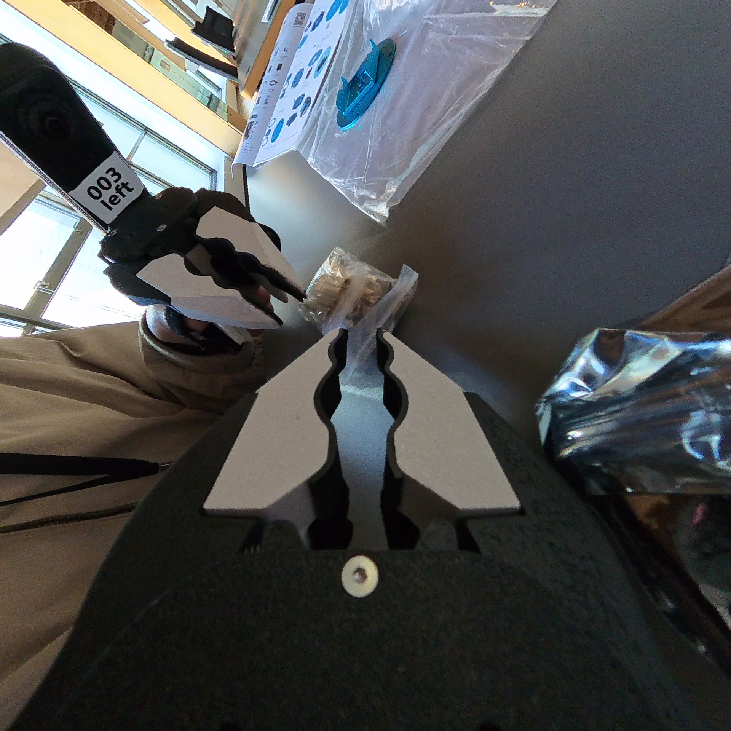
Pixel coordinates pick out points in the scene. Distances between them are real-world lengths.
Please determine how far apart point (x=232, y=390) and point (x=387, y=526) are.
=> 10.5 inches
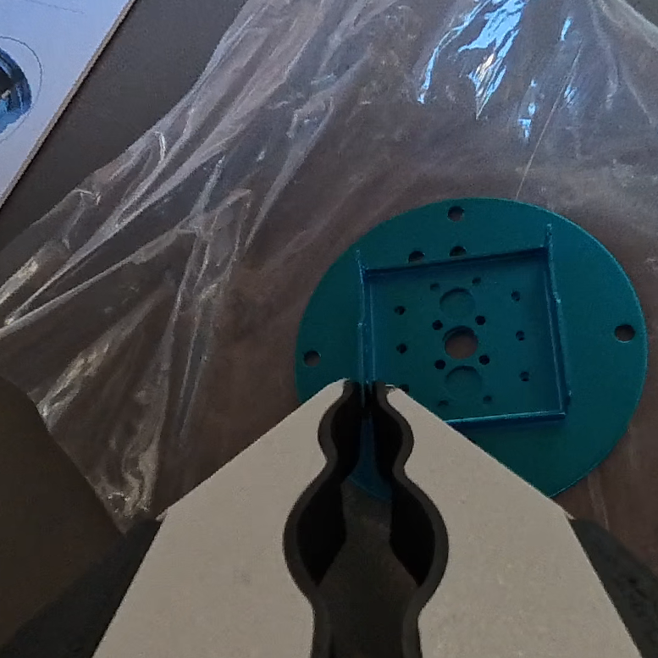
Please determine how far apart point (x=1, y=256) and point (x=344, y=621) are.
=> 5.4 inches
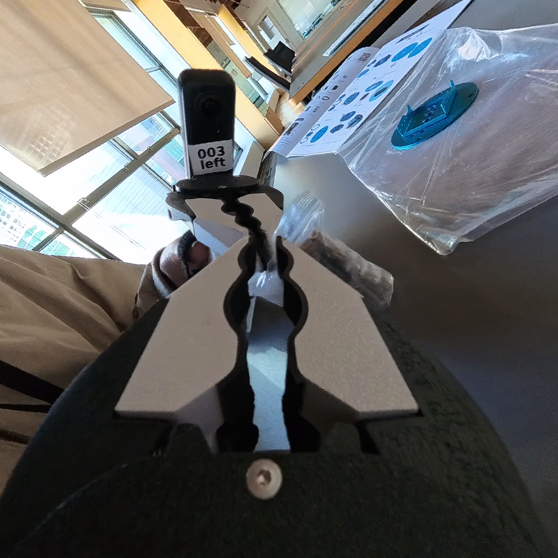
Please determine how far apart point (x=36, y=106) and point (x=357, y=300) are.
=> 104.9 inches
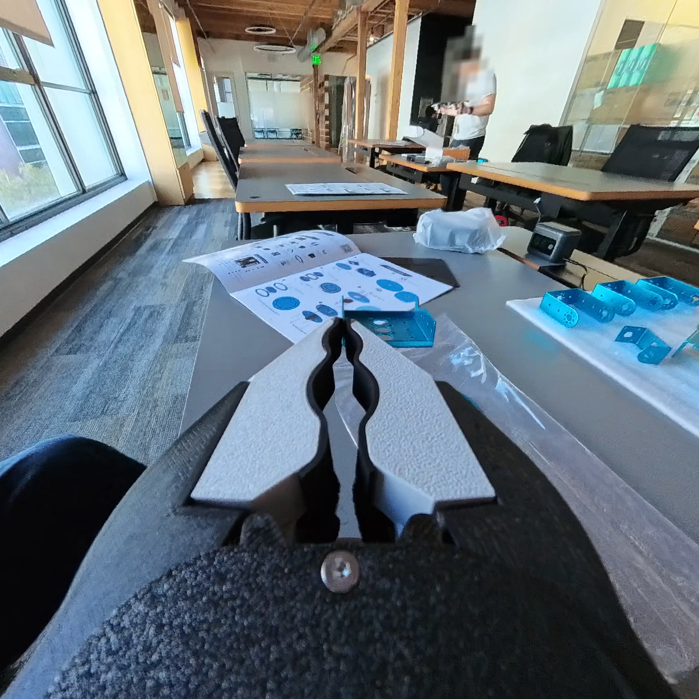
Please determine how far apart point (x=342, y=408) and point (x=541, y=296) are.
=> 15.8 inches
